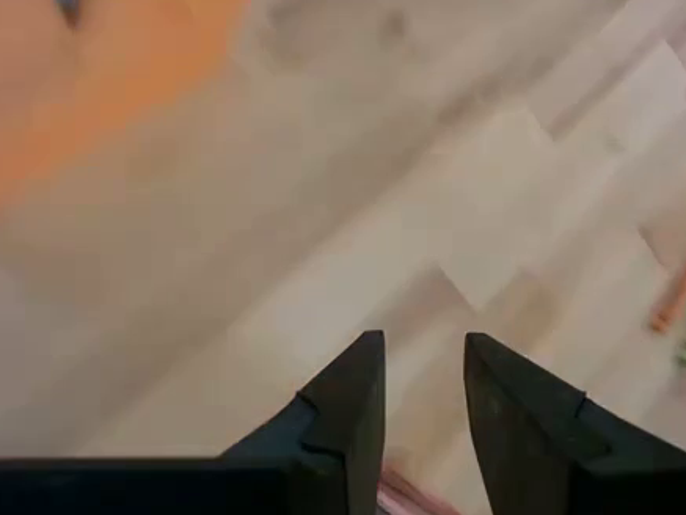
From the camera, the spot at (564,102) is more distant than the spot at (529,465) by 0.28 metres.
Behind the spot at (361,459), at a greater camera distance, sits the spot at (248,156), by 0.22 metres.
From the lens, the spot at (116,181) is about 0.26 metres away.
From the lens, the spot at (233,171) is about 0.28 metres away.
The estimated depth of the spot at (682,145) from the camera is 0.38 metres.
